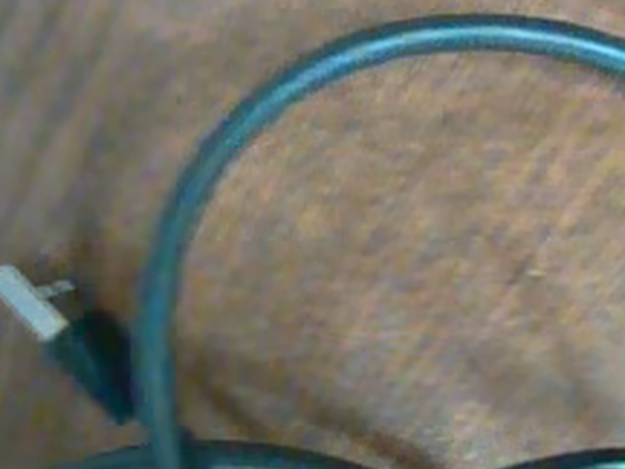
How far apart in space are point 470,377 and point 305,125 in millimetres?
43

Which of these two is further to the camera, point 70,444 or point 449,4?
point 70,444

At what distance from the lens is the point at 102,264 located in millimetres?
152

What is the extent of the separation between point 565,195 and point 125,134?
0.212 ft

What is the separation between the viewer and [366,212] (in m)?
0.132

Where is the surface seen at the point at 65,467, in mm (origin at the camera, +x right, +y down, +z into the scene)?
(-42, 41, 168)

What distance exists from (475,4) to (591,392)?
0.180ft

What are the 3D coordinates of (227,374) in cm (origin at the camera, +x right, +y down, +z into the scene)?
(-1.3, 2.2, 15.0)

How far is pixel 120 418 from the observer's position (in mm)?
155

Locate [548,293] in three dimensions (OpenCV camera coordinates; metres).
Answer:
(0.032, 0.008, 0.125)

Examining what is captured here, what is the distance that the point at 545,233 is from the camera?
0.401ft

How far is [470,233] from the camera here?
0.126 m

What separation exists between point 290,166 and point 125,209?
0.029 meters

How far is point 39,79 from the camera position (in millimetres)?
146

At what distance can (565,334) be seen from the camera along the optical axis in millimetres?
126

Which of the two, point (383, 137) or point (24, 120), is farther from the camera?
point (24, 120)

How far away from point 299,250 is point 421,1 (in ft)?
0.130

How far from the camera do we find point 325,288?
13.8cm

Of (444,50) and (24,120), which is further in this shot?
(24,120)

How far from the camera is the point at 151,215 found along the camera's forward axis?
146 mm
